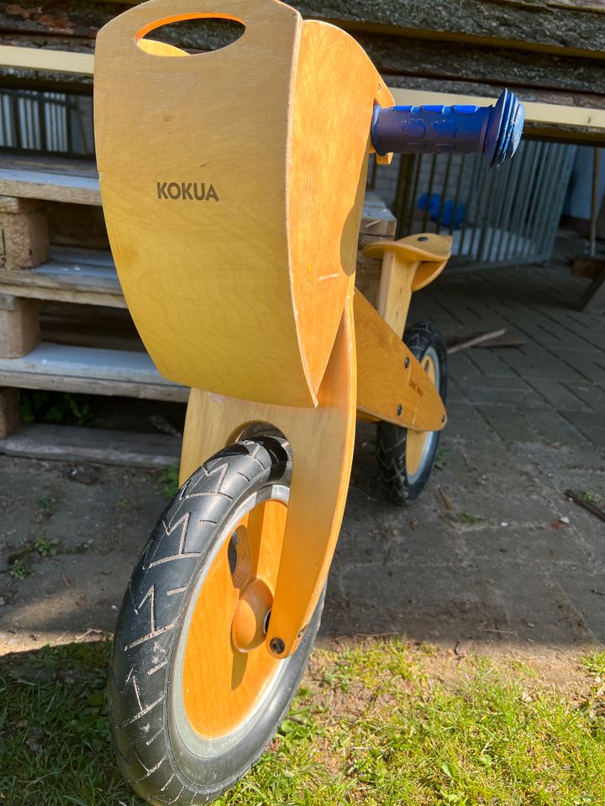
At its longest, the rear wheel at x=405, y=442 measures roughly 0.3 metres.
In this image, the depth of the rear wheel at x=405, y=442 is roughly 1.3 metres.
